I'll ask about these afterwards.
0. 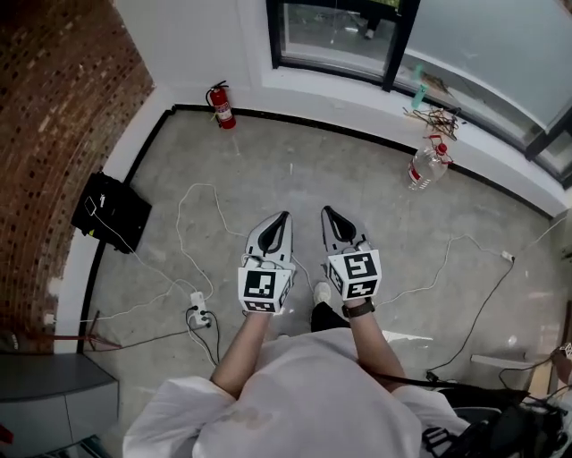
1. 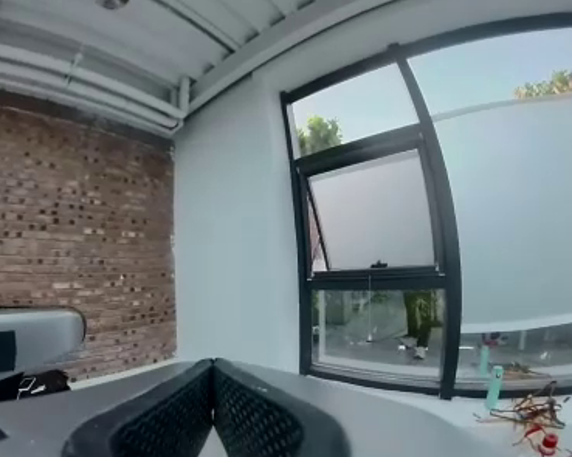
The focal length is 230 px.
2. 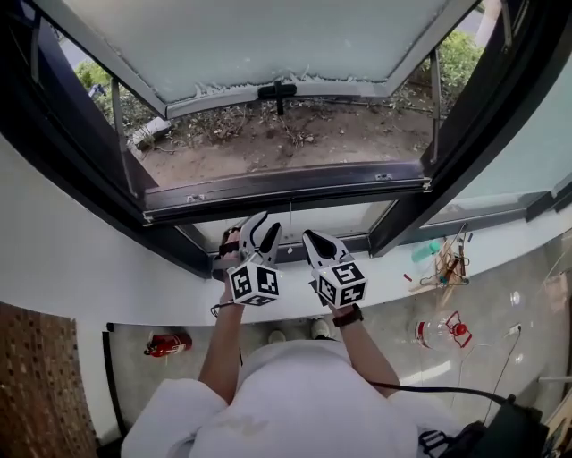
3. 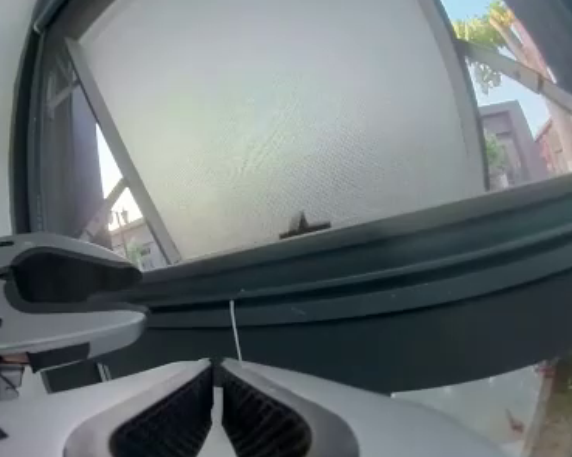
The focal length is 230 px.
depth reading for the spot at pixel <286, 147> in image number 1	177 centimetres
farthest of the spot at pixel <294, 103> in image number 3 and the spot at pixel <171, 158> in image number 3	the spot at pixel <171, 158> in image number 3
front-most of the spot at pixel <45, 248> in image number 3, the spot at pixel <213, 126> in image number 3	the spot at pixel <45, 248> in image number 3
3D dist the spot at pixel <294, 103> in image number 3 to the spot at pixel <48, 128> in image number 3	53 centimetres
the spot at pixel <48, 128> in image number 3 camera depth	32 centimetres
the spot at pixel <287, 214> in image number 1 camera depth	163 centimetres
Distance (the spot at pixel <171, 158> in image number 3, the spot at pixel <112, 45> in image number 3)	36 centimetres
